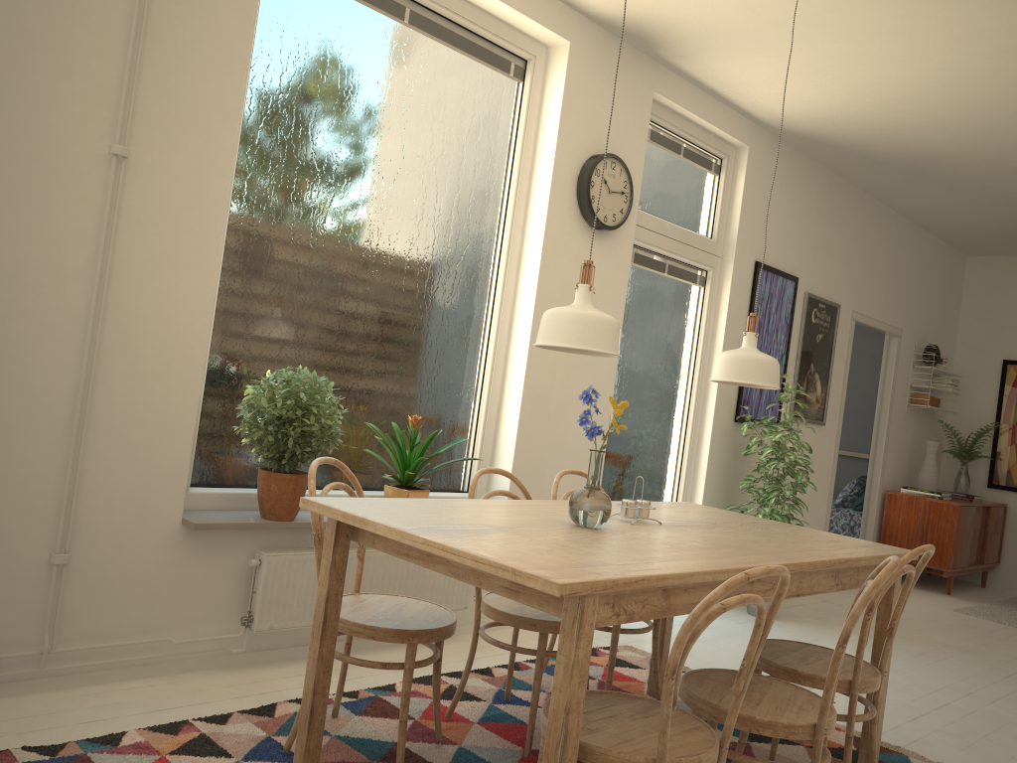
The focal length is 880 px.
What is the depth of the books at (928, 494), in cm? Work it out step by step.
Edges: (900, 490), (951, 497)
Real span ~ 40.7 cm
Apparent span = sqrt((951 - 900)**2 + (497 - 490)**2) = 51 px
Depth = focal length * real span / apparent span = 880 * 40.7 / 51 = 702.3 cm
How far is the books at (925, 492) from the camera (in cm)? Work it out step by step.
Edges: (900, 489), (950, 497)
Real span ~ 40.3 cm
Apparent span = sqrt((950 - 900)**2 + (497 - 489)**2) = 51 px
Depth = focal length * real span / apparent span = 880 * 40.3 / 51 = 695.4 cm
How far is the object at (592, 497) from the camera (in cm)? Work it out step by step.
Edges: (594, 387), (580, 525)
Real span ~ 38.2 cm
Apparent span = sqrt((594 - 580)**2 + (525 - 387)**2) = 139 px
Depth = focal length * real span / apparent span = 880 * 38.2 / 139 = 241.8 cm
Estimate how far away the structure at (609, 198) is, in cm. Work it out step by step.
Edges: (608, 153), (608, 229)
Real span ~ 37.2 cm
Apparent span = 229 - 153 = 76 px
Depth = focal length * real span / apparent span = 880 * 37.2 / 76 = 430.7 cm
